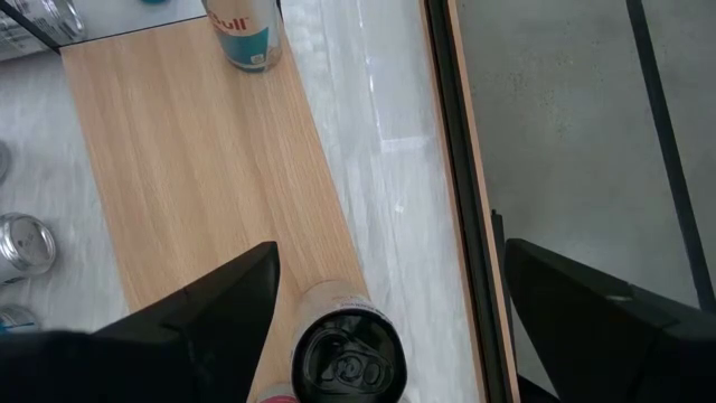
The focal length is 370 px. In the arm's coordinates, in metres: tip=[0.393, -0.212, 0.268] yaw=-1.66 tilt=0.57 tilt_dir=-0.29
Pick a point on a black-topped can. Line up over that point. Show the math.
Black-topped can: at (349, 368)
Going straight down, the gripper lands at: (335, 270)
Offset right in the picture ~ -0.004 m
Offset up in the picture ~ -0.045 m
Picture right, in the arm's axes = (cos(yaw), sin(yaw)) = (cos(-1.66), sin(-1.66)) = (-0.089, -0.996)
Picture up, in the arm's axes = (-sin(yaw), cos(yaw)) = (0.996, -0.089)
Move = offset right * picture right + offset up * picture up = -0.004 * (-0.089, -0.996) + (-0.045) * (0.996, -0.089) = (-0.044, 0.008) m
Target = tip + move = (0.393, -0.212) + (-0.044, 0.008) = (0.349, -0.204) m
Distance to move = sqrt((-0.044)**2 + 0.008**2) = 0.045 m
Lined up before the move (within 0.02 m)? 0.045 >= 0.02, so no
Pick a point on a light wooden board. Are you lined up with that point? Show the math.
Light wooden board: at (213, 177)
Going straight down, the gripper lands at: (335, 270)
Offset right in the picture ~ -0.110 m
Offset up in the picture ~ 0.081 m
Picture right, in the arm's axes = (cos(yaw), sin(yaw)) = (cos(-1.66), sin(-1.66)) = (-0.089, -0.996)
Picture up, in the arm's axes = (-sin(yaw), cos(yaw)) = (0.996, -0.089)
Move = offset right * picture right + offset up * picture up = -0.110 * (-0.089, -0.996) + 0.081 * (0.996, -0.089) = (0.090, 0.102) m
Target = tip + move = (0.393, -0.212) + (0.090, 0.102) = (0.483, -0.110) m
Distance to move = sqrt(0.090**2 + 0.102**2) = 0.136 m
Lined up (within 0.02 m)? 0.136 >= 0.02, so no
